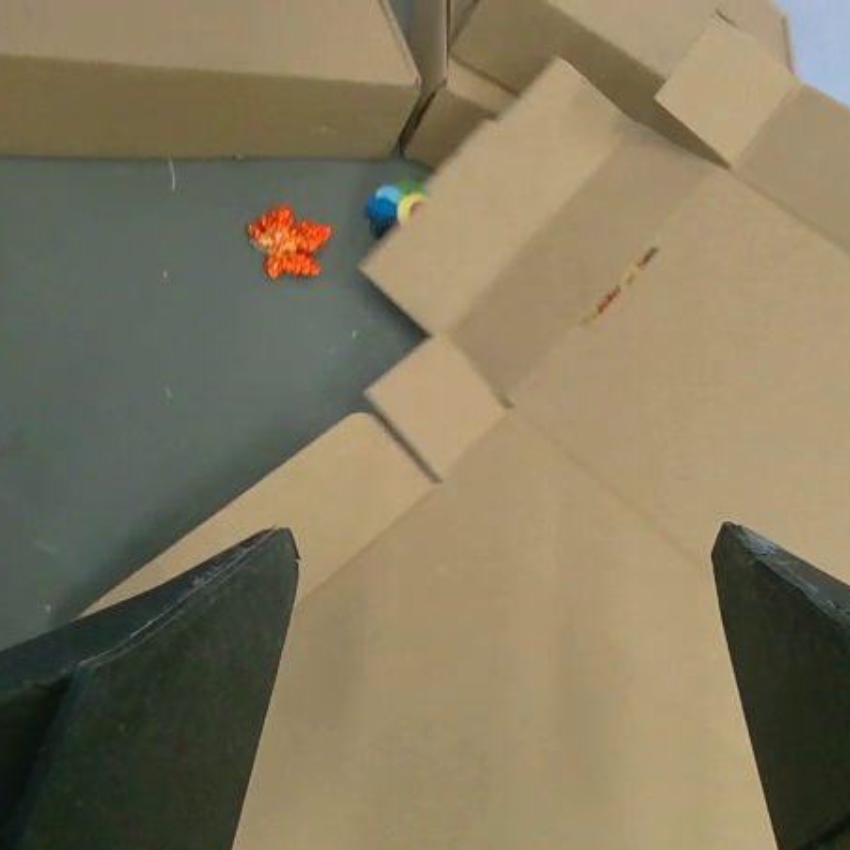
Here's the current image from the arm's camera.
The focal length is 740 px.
Pushing it away from the image centre, which direction does the paper box @ x=835, y=364 go: left or right?
right
If I flick the paper box @ x=835, y=364 sideways toward whichever left-or-right border of the image is closest, does it go right or left?
right
As a diptych made by cutting this image in two, which panel shows the cardboard @ x=6, y=75, right or left?
left
